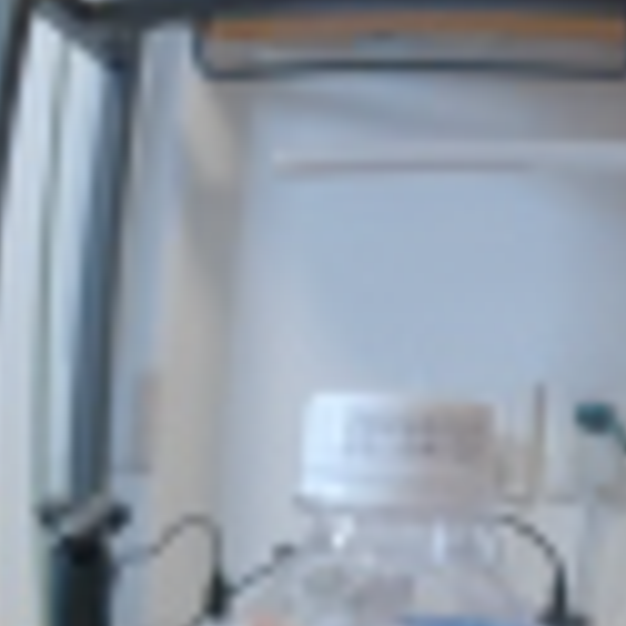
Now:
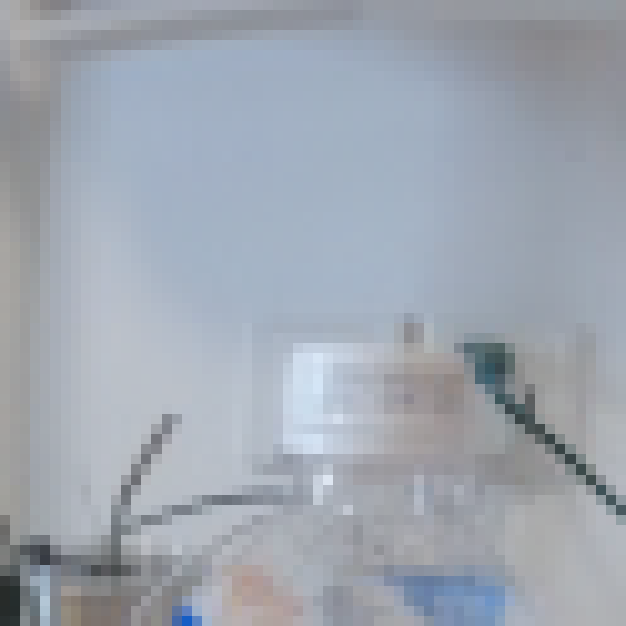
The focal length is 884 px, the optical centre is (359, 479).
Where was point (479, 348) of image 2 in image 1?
[589, 406]
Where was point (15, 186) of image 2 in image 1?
[209, 262]
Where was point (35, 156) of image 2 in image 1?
[227, 238]
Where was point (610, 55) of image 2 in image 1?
out of view
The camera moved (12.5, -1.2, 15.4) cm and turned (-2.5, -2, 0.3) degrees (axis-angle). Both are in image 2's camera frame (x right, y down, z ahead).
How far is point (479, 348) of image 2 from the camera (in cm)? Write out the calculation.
Same point in image 1: (589, 406)
Lens distortion: too large to triangulate
Depth: about 44.8 cm
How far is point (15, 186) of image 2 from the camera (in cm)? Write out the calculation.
Same point in image 1: (209, 262)
Lens distortion: too large to triangulate
Depth: about 51.2 cm
